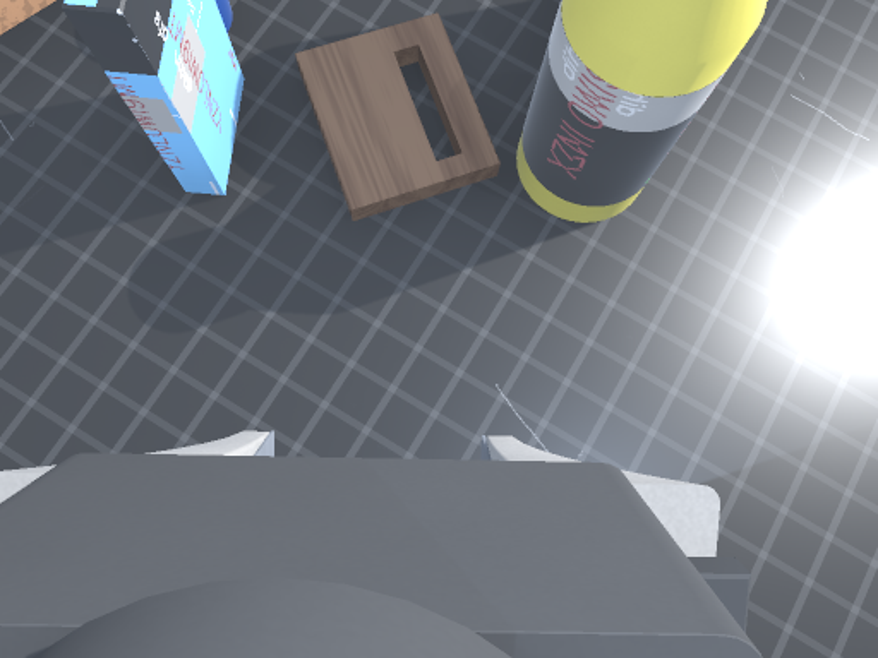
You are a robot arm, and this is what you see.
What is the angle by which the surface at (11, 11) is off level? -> 90 deg
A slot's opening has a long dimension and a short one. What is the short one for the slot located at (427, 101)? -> 0.010 m
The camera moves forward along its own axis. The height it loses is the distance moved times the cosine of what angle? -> 15 deg
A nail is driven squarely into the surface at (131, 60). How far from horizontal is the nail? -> 0 deg
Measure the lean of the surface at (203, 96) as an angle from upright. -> 0 deg
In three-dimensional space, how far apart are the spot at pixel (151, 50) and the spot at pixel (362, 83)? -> 0.098 m
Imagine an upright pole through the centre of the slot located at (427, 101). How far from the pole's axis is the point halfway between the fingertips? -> 0.139 m
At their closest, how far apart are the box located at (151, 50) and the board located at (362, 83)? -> 0.022 m
